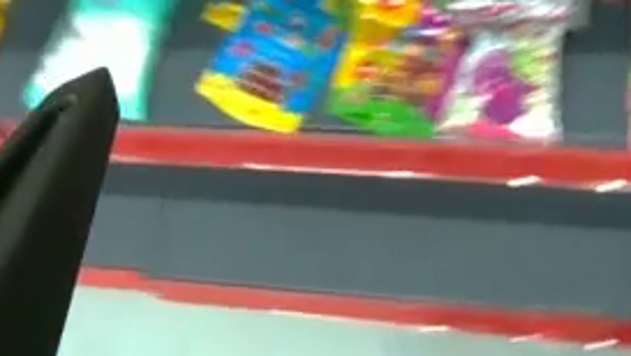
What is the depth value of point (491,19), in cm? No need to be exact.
Close to 68 cm.
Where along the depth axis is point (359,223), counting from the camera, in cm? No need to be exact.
Roughly 105 cm.
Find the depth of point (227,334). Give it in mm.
That's 1183 mm.
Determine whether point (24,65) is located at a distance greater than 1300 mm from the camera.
Nope
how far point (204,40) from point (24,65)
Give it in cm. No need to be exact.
About 21 cm apart.
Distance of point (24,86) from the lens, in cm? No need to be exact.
Approximately 82 cm.
